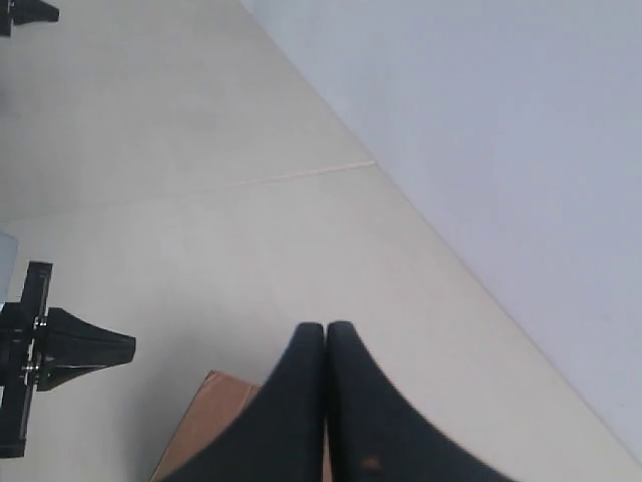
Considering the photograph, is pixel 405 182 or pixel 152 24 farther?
pixel 152 24

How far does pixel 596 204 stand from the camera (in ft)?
1.921

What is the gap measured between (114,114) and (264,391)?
970mm

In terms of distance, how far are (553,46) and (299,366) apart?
606 millimetres

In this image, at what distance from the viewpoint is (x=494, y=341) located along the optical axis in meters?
0.719

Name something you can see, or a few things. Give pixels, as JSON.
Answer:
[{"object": "box", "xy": [217, 427]}]

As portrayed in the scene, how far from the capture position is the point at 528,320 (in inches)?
28.52

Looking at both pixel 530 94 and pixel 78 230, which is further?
pixel 78 230

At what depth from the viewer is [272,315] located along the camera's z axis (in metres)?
0.679

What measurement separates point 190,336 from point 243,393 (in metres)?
0.171

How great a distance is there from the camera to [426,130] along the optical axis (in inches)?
31.99

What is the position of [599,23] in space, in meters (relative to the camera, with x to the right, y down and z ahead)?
(0.295, -0.207, 0.526)

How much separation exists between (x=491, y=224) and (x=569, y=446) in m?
0.305

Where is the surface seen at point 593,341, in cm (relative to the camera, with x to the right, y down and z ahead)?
(35.0, 15.5, 63.8)

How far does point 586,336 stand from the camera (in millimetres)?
646

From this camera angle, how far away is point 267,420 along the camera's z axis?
76mm

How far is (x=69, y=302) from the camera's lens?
63.7 cm

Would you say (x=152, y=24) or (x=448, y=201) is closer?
(x=448, y=201)
